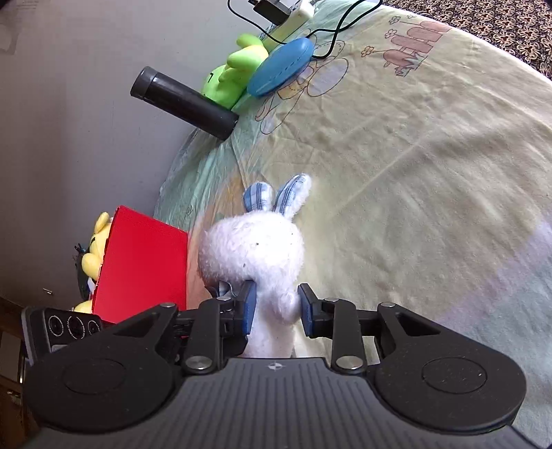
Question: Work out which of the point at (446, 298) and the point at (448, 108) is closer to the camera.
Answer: That's the point at (446, 298).

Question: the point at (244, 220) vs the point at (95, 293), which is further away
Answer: the point at (95, 293)

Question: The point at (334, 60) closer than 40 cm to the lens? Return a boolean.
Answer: True

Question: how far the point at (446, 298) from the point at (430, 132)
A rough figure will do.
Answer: My estimate is 11 cm.

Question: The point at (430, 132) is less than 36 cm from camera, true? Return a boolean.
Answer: True

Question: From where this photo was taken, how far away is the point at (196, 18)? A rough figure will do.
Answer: The point at (196, 18) sits about 46 cm away.

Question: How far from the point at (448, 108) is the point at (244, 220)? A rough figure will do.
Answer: Best guess: 16 cm.

